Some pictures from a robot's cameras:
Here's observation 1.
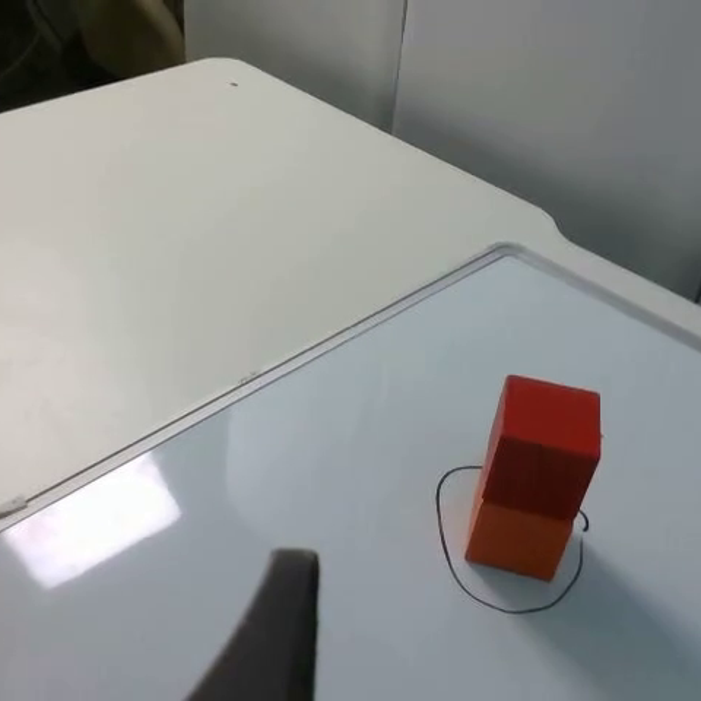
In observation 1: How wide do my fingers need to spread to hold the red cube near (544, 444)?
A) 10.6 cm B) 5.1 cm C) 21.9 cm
B
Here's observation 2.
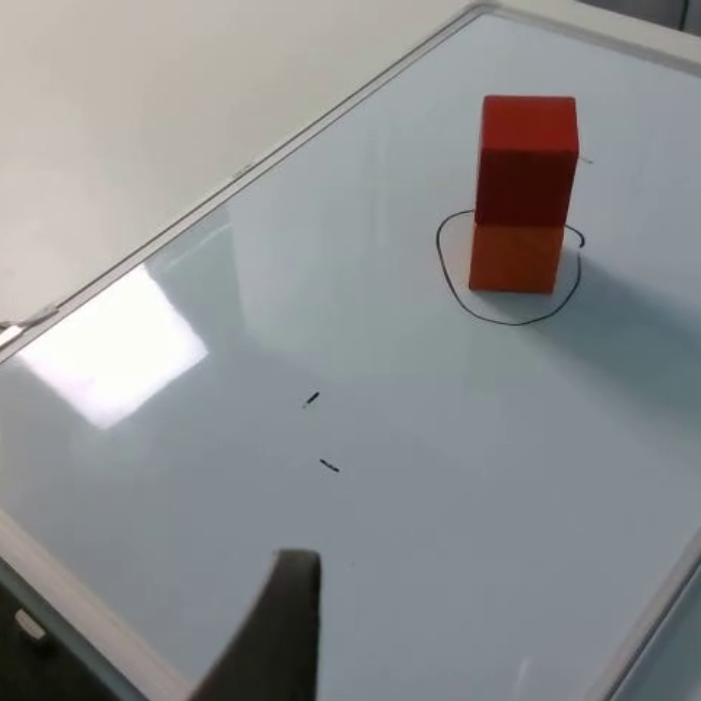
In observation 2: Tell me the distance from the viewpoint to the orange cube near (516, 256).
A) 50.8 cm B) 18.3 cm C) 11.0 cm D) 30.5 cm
A
